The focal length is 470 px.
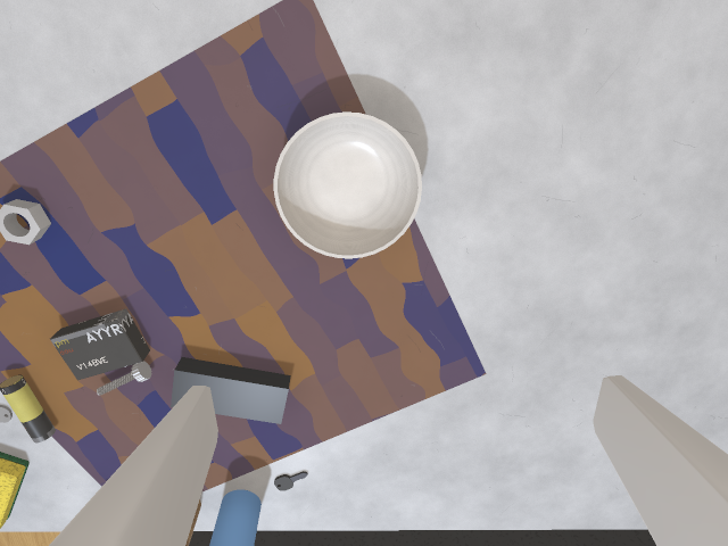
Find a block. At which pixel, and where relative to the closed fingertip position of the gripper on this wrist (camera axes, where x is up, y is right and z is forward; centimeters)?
[234, 389], offset (-8.3, -13.6, 35.4)

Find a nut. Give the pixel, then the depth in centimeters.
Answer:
[15,229], 40.5 centimeters

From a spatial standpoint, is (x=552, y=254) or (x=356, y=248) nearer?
(x=356, y=248)

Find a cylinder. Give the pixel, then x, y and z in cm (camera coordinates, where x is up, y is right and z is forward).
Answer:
[237,519], at (-26.5, -13.7, 51.1)

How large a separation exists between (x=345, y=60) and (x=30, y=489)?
57.0cm

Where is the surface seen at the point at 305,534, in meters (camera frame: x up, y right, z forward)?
(-0.495, -0.111, 0.899)

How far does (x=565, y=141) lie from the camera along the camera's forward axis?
40.5 cm

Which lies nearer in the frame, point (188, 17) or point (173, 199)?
point (188, 17)

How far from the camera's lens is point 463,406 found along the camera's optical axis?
1.683 feet

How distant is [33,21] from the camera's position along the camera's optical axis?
35.2 cm

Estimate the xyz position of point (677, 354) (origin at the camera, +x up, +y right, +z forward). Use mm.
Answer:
(-85, 329, 498)

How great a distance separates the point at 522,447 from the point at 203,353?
1.206ft

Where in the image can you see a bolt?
(137, 372)

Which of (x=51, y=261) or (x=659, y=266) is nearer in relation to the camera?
(x=51, y=261)

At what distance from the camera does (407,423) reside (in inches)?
20.44

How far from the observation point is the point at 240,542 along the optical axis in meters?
0.49

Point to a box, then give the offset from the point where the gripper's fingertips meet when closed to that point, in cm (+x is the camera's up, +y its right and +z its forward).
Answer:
(100, 345), offset (-3.6, -25.4, 33.0)

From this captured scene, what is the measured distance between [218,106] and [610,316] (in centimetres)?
41.6

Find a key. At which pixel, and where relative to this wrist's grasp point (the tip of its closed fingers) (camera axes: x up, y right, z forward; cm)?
[288,480], offset (-20.6, -9.6, 43.0)

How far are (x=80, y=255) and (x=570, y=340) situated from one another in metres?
0.48

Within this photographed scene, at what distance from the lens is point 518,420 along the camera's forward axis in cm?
52.4

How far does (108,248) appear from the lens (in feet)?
1.39

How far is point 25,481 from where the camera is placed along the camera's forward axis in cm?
52.9
